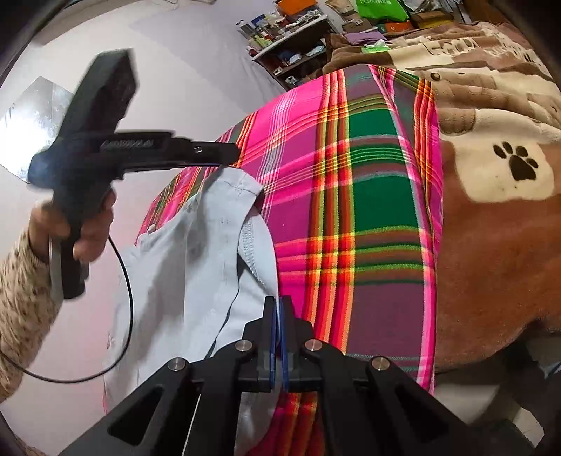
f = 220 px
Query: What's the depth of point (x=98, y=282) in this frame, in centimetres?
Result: 53.9 cm
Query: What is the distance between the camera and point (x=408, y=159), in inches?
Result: 4.8 in
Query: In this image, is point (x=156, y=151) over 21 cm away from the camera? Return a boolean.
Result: false
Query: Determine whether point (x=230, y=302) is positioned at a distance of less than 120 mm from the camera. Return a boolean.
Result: false
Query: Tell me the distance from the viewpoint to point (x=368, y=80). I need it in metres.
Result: 0.179 m
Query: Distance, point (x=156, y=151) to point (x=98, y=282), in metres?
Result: 0.710 m
